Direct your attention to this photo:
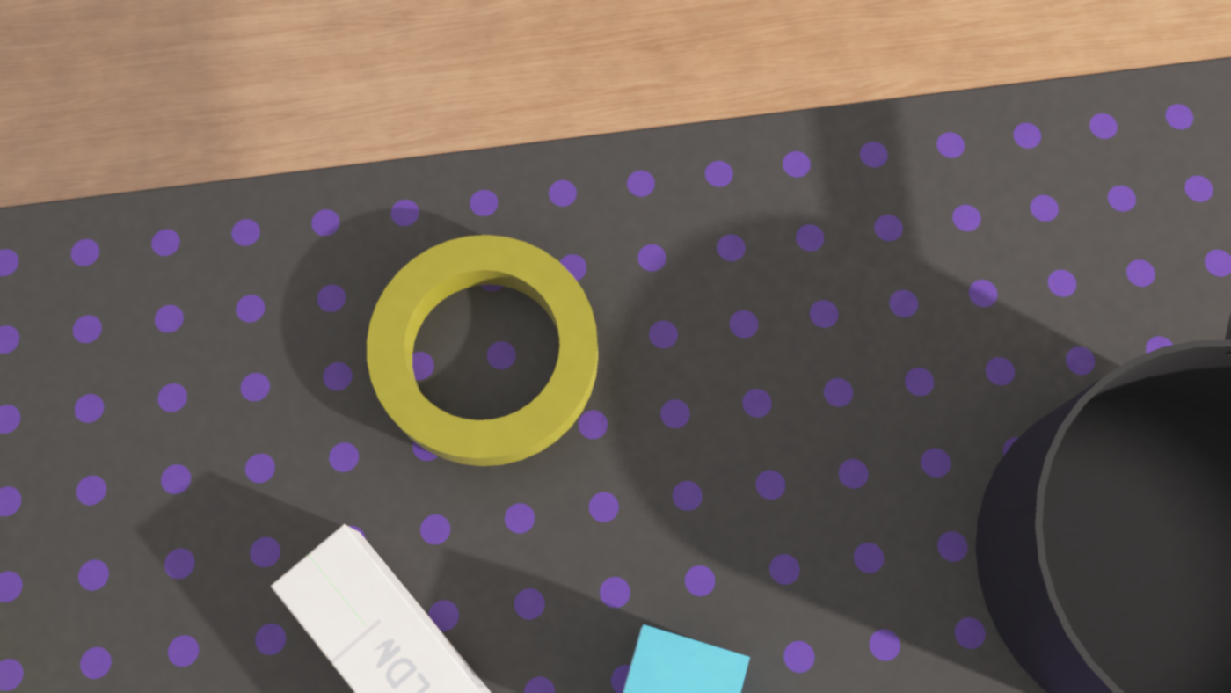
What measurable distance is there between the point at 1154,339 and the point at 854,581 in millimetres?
200

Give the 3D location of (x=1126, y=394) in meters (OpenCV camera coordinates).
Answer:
(0.253, 0.024, 0.605)

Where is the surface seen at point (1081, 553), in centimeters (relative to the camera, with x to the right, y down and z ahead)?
(22.5, 10.0, 59.2)

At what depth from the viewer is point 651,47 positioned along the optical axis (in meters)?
1.62

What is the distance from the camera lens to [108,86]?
63.27 inches

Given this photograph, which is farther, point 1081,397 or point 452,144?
point 452,144

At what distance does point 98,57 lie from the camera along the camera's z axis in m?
1.62

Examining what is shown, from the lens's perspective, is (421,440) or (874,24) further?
(874,24)

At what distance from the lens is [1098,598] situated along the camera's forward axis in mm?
587

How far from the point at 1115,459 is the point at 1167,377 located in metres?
0.05

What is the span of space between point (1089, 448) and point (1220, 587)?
0.288 ft

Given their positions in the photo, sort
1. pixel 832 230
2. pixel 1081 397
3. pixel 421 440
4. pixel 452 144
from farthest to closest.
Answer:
1. pixel 452 144
2. pixel 832 230
3. pixel 421 440
4. pixel 1081 397

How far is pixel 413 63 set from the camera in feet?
5.30

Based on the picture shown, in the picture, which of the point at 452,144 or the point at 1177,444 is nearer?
the point at 1177,444

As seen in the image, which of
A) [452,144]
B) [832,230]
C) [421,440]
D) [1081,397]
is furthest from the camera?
[452,144]

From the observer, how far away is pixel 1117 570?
1.937 ft

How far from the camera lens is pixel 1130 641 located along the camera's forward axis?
0.58 metres

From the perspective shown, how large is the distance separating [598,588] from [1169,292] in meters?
0.33

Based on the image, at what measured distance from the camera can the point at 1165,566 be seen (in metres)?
0.59

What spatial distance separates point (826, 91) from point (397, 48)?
568mm

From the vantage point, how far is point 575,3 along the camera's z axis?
1.64m

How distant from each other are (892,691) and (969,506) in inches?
3.83

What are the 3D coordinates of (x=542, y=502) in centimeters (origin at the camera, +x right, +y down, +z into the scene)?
(-3.6, 7.7, 60.2)
